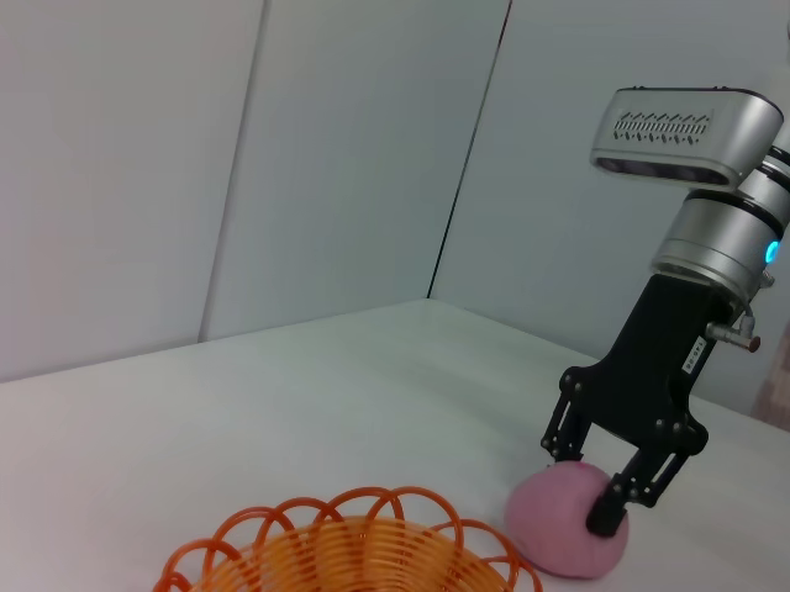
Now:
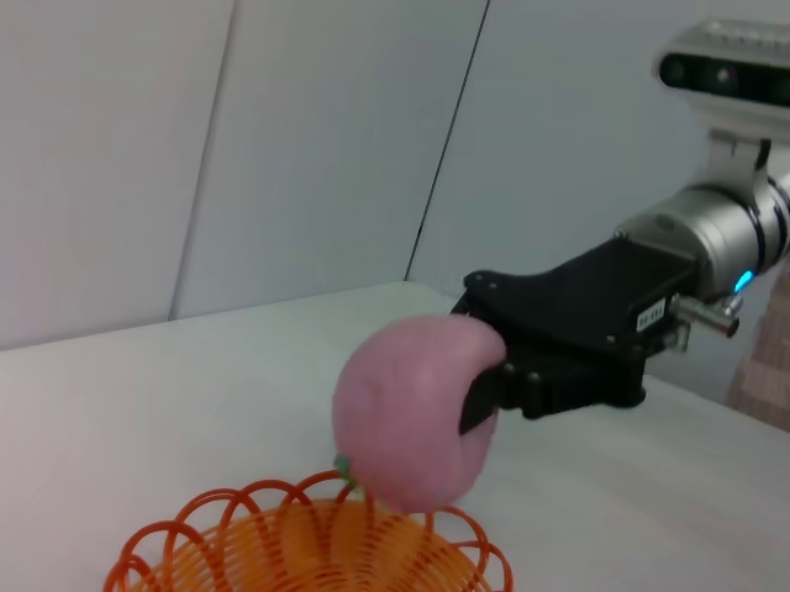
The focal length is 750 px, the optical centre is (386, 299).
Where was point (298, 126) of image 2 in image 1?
[320, 151]
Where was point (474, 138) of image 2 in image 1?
[493, 157]
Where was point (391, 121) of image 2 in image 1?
[412, 143]
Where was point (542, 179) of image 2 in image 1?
[562, 195]
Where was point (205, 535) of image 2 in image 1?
[242, 552]
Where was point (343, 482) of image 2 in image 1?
[374, 499]
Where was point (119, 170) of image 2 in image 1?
[150, 199]
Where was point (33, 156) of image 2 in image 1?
[70, 187]
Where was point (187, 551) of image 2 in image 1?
[225, 568]
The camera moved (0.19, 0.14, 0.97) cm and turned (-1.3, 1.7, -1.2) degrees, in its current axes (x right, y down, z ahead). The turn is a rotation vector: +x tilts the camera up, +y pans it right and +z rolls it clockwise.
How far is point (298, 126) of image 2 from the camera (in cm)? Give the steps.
Match in image 1: (320, 151)
Lens distortion: small
Corrected for the turn = (320, 151) rotated by (1.3, -1.7, 1.2) degrees = (300, 131)
Parallax in y = 131 - 126 = 5 px, too small to triangulate
Estimated depth ≈ 63.4 cm
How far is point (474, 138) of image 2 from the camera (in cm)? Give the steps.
Match in image 1: (493, 157)
Lens distortion: small
Corrected for the turn = (493, 157) rotated by (1.3, -1.7, 1.2) degrees = (474, 142)
Parallax in y = 142 - 138 = 4 px, too small to triangulate
Estimated depth ≈ 87.5 cm
